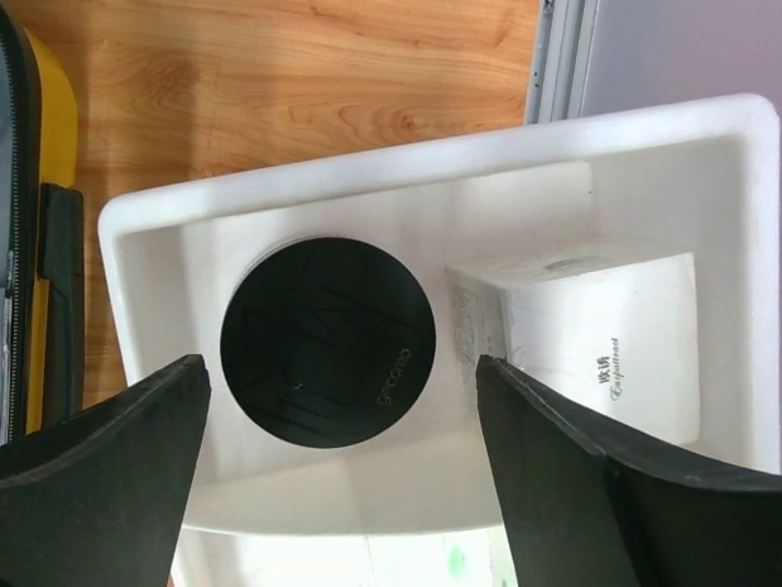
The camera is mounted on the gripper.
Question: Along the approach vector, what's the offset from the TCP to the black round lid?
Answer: 0.4 inches

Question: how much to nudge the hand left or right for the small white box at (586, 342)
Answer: Right: 2.8 inches

